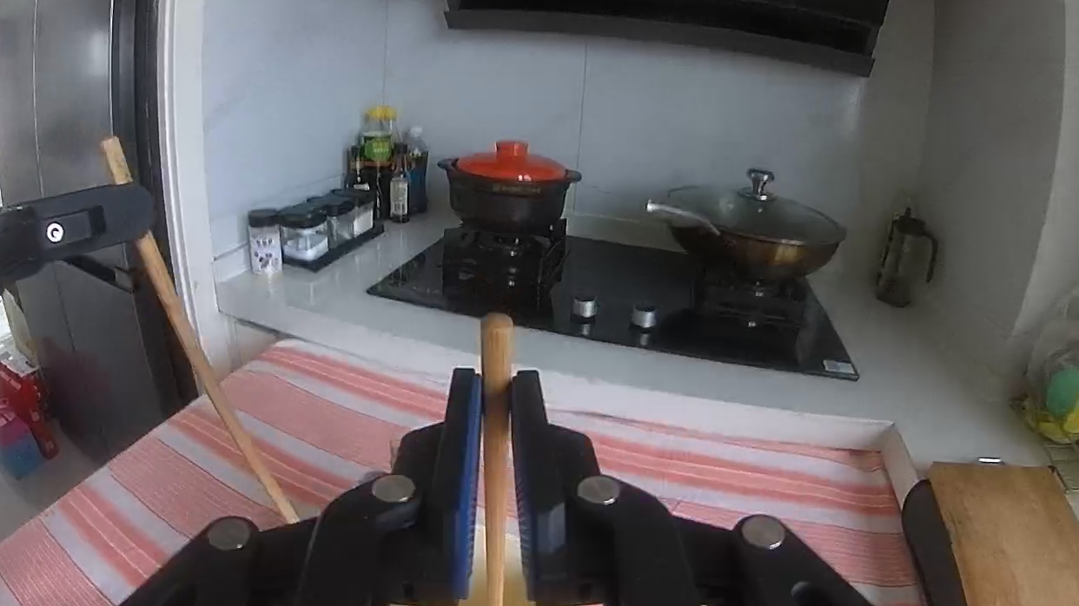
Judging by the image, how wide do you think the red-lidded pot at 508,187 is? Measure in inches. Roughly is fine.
about 8in
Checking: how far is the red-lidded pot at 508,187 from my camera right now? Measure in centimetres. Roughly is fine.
about 86cm
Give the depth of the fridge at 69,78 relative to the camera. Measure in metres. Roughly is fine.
about 0.77m
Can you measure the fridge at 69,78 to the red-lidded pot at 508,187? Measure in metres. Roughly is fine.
about 0.89m
